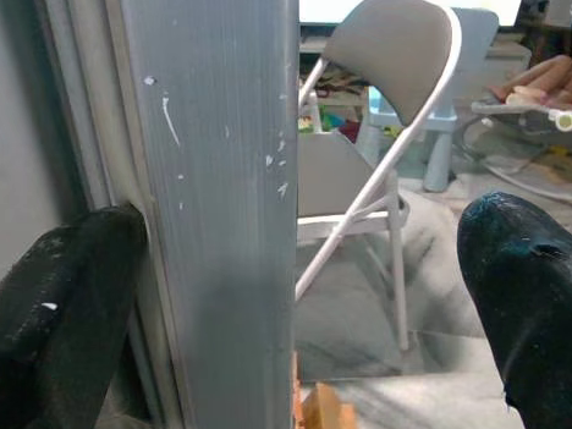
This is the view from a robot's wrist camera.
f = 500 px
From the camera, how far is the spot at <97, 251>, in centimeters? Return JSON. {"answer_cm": 7.8}
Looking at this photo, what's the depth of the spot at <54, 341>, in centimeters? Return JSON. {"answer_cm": 6.3}
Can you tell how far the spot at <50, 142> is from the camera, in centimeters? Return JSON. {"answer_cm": 9.6}
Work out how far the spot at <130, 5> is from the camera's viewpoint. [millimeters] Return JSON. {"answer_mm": 79}
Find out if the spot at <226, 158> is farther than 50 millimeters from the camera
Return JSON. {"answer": true}
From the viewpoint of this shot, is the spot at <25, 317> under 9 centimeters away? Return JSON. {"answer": true}
